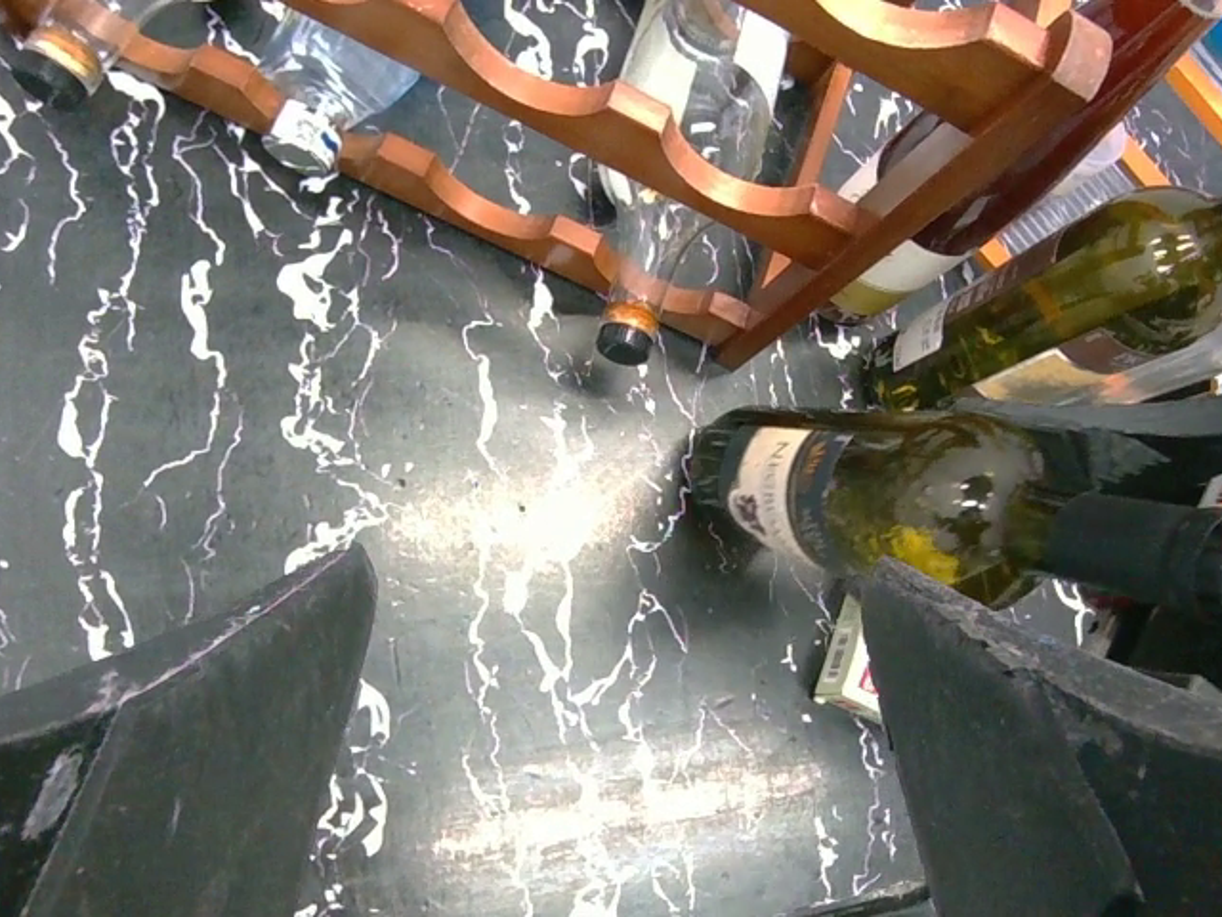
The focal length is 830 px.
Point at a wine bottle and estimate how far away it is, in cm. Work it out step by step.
Pixel: (1119, 287)
Opposite edges: (1135, 191), (1205, 331)
Span in pixels = √((1205 − 1135)² + (331 − 191)²) = 157 px
True span ≈ 6.6 cm
Distance = focal length × true span ÷ span in pixels = 830 × 6.6 ÷ 157 = 34.9 cm
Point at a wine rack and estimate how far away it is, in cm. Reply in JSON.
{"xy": [1001, 65], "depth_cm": 25.4}
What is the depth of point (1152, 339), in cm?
35.2
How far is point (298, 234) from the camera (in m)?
0.44
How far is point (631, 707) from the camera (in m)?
0.44
